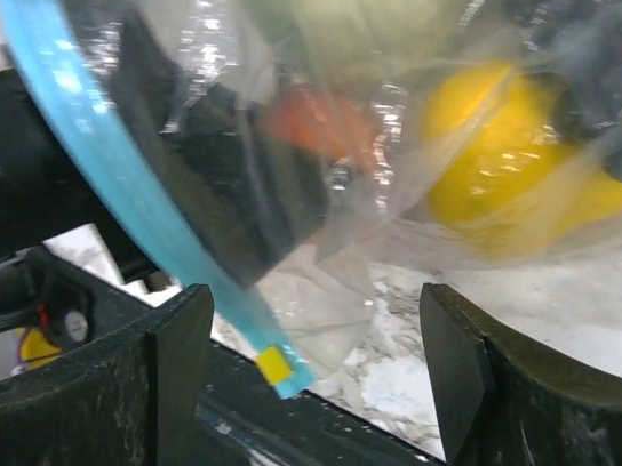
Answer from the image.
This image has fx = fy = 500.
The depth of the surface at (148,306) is 40 cm.
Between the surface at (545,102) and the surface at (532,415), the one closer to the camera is the surface at (532,415).
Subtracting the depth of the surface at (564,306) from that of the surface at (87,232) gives 22 cm.
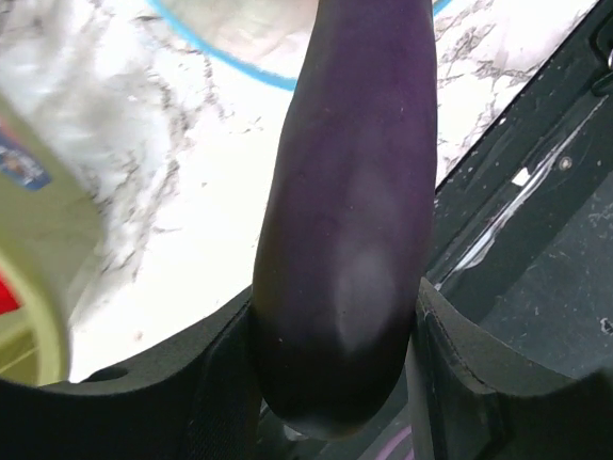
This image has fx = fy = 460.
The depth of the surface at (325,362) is 10 cm.
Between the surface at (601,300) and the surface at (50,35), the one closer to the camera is the surface at (50,35).
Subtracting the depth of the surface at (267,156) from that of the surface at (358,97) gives -24 cm.
